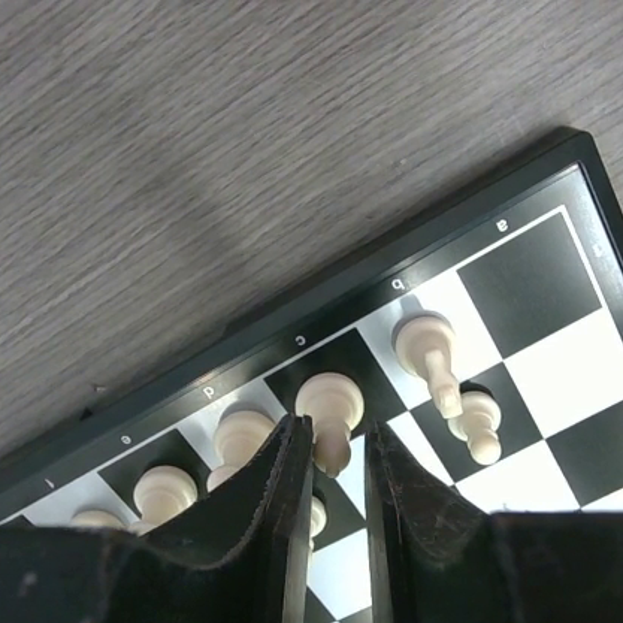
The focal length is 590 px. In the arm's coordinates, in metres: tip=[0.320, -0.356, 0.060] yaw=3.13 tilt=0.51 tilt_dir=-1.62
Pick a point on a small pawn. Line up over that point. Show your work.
Small pawn: at (475, 426)
Spot straight below the gripper: (336, 426)
Error right in the picture ≈ 0.040 m
Error up in the picture ≈ -0.006 m
Picture right, in the arm's axes = (cos(yaw), sin(yaw)) = (cos(3.13), sin(3.13)) = (-1.000, 0.012)
Picture up, in the arm's axes = (-sin(yaw), cos(yaw)) = (-0.012, -1.000)
Move = error right × picture right + error up × picture up = 0.040 × (-1.000, 0.012) + (-0.006) × (-0.012, -1.000) = (-0.040, 0.006) m
Target = tip + move = (0.320, -0.356) + (-0.040, 0.006) = (0.280, -0.350) m
Distance to move = √((-0.040)² + 0.006²) = 0.040 m
Lined up before moving (within 0.02 m)? 0.040 ≥ 0.02, so no
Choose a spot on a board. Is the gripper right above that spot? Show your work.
Board: at (525, 260)
Spot straight below the gripper: (336, 426)
Error right in the picture ≈ 0.052 m
Error up in the picture ≈ 0.040 m
Picture right, in the arm's axes = (cos(yaw), sin(yaw)) = (cos(3.13), sin(3.13)) = (-1.000, 0.012)
Picture up, in the arm's axes = (-sin(yaw), cos(yaw)) = (-0.012, -1.000)
Move = error right × picture right + error up × picture up = 0.052 × (-1.000, 0.012) + 0.040 × (-0.012, -1.000) = (-0.052, -0.039) m
Target = tip + move = (0.320, -0.356) + (-0.052, -0.039) = (0.268, -0.395) m
Distance to move = √((-0.052)² + (-0.039)²) = 0.065 m
Lined up (within 0.02 m)? 0.065 ≥ 0.02, so no
